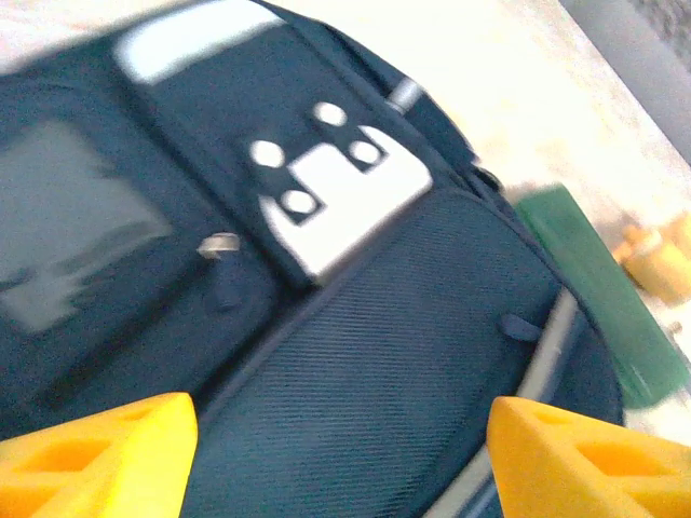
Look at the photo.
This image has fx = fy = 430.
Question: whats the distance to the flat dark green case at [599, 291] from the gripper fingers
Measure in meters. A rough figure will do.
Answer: 0.34m

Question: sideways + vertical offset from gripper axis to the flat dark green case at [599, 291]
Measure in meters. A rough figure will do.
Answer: right: 0.22m / down: 0.11m

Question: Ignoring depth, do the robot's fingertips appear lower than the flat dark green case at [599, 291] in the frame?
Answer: yes

